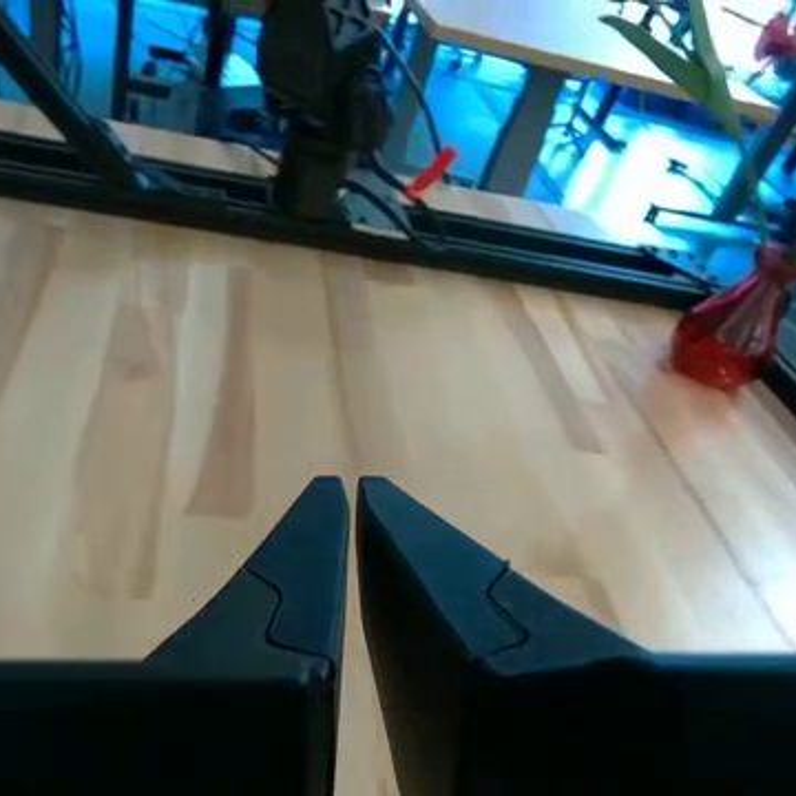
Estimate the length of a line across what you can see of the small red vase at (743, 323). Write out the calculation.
Real size ≈ 6.2 cm
Edge pixels: (714, 294), (775, 355)
Apparent size = sqrt((775 - 714)^2 + (355 - 294)^2) = 86 px
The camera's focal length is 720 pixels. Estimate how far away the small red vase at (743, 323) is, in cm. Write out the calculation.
Distance = focal length * real size / apparent size = 720 * 6.2 / 86 = 51.9 cm
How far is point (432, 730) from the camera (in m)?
0.072
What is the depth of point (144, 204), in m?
0.534
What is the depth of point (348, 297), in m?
0.517
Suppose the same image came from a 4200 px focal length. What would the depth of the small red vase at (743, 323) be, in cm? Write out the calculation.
Distance = focal length * real size / apparent size = 4200 * 6.2 / 86 = 302.8 cm
